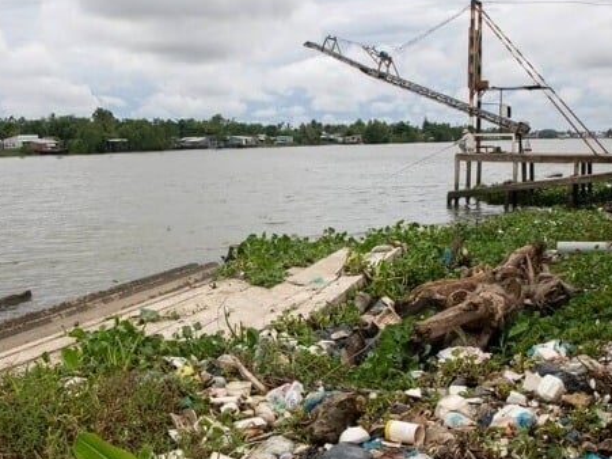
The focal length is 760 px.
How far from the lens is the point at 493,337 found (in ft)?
21.7

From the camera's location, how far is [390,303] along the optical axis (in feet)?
26.3

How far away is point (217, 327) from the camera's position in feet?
24.9

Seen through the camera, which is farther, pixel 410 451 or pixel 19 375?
pixel 19 375

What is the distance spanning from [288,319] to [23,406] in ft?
11.1

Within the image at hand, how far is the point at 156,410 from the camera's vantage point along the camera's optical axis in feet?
15.1

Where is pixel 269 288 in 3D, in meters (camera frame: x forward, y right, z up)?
(9.78, -0.47, -0.76)

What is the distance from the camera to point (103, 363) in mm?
5549

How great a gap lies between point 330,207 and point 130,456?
27039 millimetres

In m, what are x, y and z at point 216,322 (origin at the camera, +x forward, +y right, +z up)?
(7.86, -0.93, -0.97)

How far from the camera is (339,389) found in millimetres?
5321

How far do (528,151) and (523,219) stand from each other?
1477 centimetres

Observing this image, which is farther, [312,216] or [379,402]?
[312,216]

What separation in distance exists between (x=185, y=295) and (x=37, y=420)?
6081 mm

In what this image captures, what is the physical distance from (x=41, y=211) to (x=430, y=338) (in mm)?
27656

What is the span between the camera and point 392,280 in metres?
9.07

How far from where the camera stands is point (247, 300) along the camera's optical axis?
29.7ft

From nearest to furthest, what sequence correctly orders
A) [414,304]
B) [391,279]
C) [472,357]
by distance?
[472,357]
[414,304]
[391,279]

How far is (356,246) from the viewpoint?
37.7ft

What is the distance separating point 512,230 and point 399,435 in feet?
31.8

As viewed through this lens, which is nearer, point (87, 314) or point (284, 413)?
point (284, 413)

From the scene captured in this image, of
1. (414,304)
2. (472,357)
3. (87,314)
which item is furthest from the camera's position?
(87,314)

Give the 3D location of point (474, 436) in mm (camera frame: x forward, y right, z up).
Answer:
(4216, 934, -1149)
